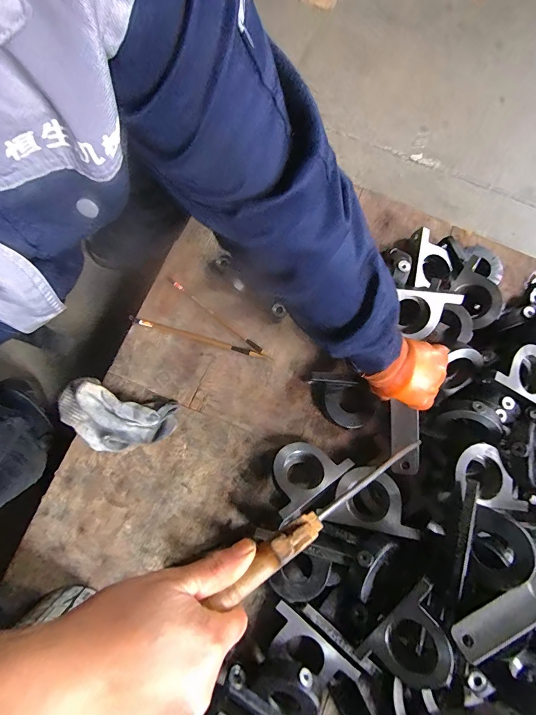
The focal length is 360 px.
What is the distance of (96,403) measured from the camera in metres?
0.529

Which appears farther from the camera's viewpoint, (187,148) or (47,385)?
(47,385)

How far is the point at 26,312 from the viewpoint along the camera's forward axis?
0.785 ft

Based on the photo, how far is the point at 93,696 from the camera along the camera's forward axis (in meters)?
0.162

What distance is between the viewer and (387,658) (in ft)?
1.534

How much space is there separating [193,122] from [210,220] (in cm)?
5.8

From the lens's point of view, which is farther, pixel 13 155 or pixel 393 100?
pixel 393 100

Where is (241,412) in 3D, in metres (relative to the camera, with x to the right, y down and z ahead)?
(-0.045, 0.092, 0.596)

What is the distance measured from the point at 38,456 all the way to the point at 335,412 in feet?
1.515

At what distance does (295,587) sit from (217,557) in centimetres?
36.6

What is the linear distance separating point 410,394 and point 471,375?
0.157 meters

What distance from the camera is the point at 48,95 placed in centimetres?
15.8

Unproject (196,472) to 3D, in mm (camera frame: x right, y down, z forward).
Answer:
(-114, 184, 572)

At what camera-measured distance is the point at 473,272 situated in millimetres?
612

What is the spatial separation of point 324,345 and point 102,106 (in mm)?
291

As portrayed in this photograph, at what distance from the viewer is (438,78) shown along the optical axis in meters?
0.959

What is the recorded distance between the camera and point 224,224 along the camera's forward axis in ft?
0.802

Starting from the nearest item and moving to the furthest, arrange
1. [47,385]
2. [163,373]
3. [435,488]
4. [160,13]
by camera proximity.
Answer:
[160,13] < [435,488] < [163,373] < [47,385]

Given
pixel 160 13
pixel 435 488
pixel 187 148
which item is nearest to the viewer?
pixel 160 13

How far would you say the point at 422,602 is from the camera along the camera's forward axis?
0.467 m

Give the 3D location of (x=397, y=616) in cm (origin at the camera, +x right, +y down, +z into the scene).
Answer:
(17.3, 34.5, 47.8)

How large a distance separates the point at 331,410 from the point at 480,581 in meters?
0.291

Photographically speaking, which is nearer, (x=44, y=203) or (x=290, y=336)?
(x=44, y=203)
